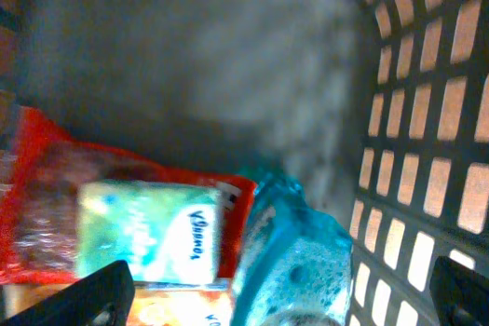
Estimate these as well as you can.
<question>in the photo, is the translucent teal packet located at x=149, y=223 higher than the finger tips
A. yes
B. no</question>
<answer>A</answer>
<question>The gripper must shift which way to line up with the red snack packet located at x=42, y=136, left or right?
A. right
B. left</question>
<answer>B</answer>
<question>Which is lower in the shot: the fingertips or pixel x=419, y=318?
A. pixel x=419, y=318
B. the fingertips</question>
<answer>A</answer>
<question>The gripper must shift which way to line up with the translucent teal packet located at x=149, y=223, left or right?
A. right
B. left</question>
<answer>B</answer>
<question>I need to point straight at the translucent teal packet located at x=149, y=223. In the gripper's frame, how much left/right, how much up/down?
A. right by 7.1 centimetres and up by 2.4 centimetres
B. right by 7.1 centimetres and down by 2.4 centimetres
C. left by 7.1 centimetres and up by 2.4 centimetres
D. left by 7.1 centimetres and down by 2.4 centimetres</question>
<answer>D</answer>
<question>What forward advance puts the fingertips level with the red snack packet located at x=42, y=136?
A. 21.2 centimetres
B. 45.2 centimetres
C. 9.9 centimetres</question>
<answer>C</answer>
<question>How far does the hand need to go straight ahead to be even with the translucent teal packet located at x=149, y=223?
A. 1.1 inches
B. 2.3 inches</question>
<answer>B</answer>
